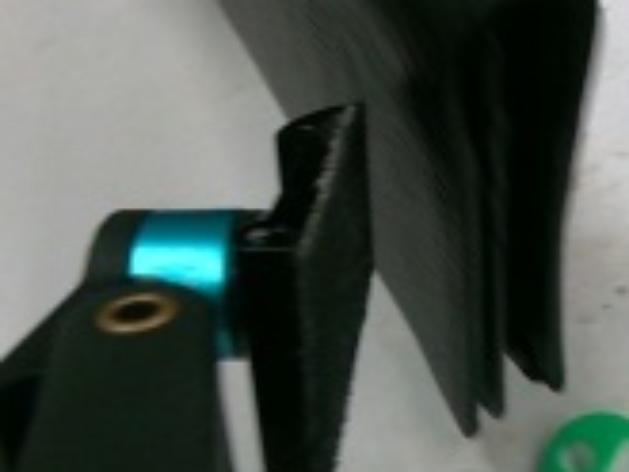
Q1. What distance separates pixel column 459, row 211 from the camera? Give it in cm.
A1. I'd estimate 11.6 centimeters.

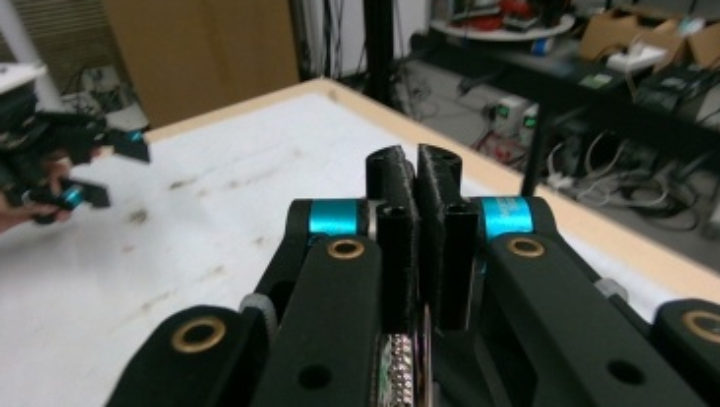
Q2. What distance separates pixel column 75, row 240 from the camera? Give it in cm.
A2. I'd estimate 46.7 centimeters.

